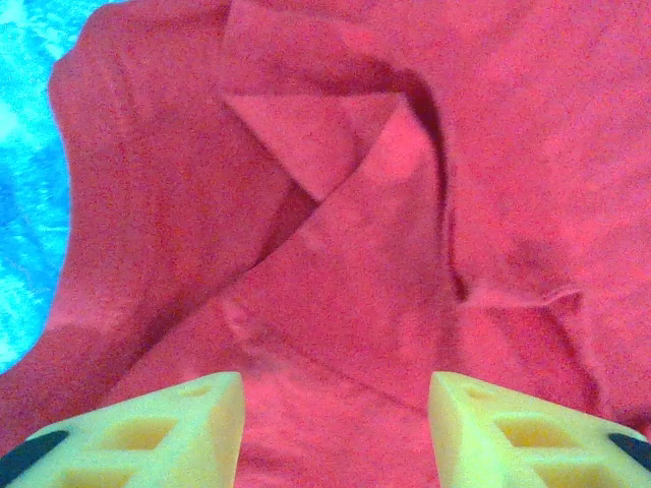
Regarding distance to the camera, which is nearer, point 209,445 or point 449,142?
point 209,445

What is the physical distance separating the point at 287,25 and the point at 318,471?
0.619ft

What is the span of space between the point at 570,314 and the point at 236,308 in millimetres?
153

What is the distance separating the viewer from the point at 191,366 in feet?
0.524

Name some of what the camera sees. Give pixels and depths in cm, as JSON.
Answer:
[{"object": "red t-shirt", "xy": [427, 203], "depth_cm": 17.6}]

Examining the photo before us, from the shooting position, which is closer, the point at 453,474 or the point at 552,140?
the point at 453,474

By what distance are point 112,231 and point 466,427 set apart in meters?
0.144

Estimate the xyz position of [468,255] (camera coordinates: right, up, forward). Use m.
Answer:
(0.062, -0.005, 0.180)

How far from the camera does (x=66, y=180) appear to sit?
154 millimetres

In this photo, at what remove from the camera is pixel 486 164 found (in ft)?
0.595

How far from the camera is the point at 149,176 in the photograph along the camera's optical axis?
0.158m

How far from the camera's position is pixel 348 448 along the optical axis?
0.170 meters

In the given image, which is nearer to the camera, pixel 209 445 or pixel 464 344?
pixel 209 445

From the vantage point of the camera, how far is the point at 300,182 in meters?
0.167

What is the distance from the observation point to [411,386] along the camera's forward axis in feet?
0.574

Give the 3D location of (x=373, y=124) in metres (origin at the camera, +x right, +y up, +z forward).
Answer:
(0.019, 0.052, 0.173)

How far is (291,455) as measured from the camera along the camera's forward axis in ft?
0.546

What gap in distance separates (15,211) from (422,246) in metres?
0.163
